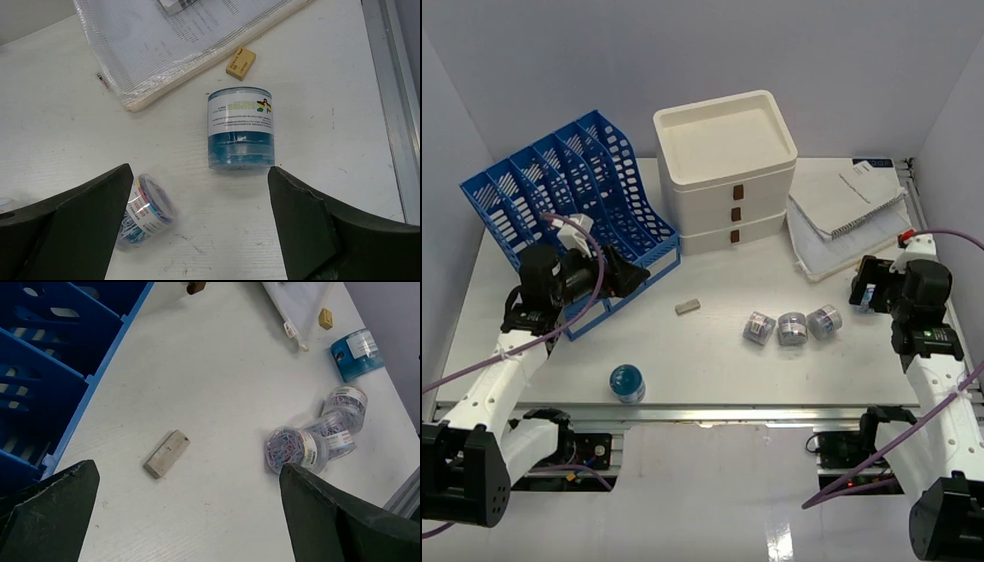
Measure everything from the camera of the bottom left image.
Jaw opening for the small pale block seen at (166,454)? Answer: About 23 millimetres
Would you say the small pale block seen at (166,454) or the blue file rack seen at (10,352) is farther from the camera? Answer: The small pale block
Give an estimate of the distance between the blue file rack seen at (10,352) and the small pale block seen at (166,454). Answer: About 183 millimetres
I'd like the real length of the small pale block seen at (166,454), please. Answer: About 56 millimetres
